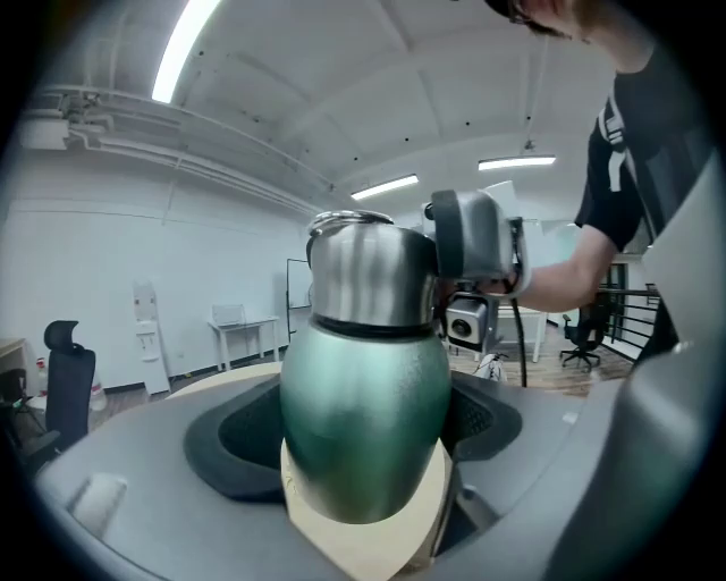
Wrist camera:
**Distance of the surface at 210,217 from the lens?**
around 1851 millimetres

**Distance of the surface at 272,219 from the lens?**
around 2794 millimetres

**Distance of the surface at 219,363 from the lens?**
around 1939 millimetres

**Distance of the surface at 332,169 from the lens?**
around 3165 millimetres

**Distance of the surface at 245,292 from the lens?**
around 2391 millimetres

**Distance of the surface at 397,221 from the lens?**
around 3772 millimetres

